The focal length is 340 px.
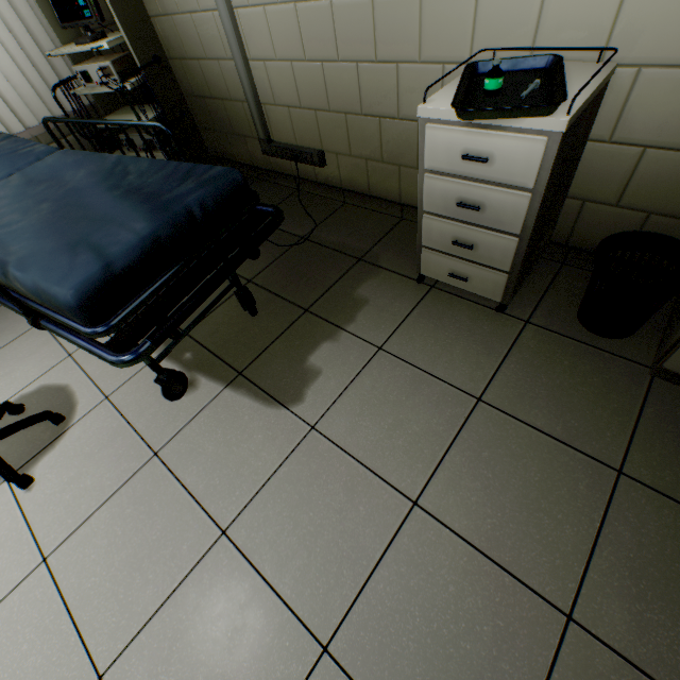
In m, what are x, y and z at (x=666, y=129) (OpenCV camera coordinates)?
(1.20, -0.77, 1.25)

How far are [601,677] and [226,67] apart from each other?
139 inches

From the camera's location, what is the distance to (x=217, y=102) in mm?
2729

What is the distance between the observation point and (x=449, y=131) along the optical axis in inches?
47.9

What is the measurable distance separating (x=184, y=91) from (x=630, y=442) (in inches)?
151

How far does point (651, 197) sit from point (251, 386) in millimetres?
1919

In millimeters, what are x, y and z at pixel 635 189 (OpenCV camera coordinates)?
(1240, -630, 1425)

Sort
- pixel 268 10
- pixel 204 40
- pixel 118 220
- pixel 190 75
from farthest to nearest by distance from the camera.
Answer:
pixel 190 75, pixel 204 40, pixel 268 10, pixel 118 220

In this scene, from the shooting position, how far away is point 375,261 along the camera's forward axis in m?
2.07

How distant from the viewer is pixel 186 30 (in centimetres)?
241

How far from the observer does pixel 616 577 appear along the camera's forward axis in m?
1.00

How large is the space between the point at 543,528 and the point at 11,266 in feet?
6.17

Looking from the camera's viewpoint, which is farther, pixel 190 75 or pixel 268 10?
pixel 190 75

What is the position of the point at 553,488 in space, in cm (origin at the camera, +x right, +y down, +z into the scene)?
(73, 51, 117)

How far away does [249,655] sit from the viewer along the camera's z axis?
1.03 m

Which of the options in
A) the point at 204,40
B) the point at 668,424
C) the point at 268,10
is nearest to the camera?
the point at 668,424

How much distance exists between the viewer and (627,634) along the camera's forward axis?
0.93 meters

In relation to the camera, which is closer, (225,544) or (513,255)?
(225,544)

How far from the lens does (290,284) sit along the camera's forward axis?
207 centimetres

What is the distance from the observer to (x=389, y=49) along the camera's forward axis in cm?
166

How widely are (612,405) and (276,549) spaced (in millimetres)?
1369

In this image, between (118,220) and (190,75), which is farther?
(190,75)

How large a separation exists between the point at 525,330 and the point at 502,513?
2.73ft
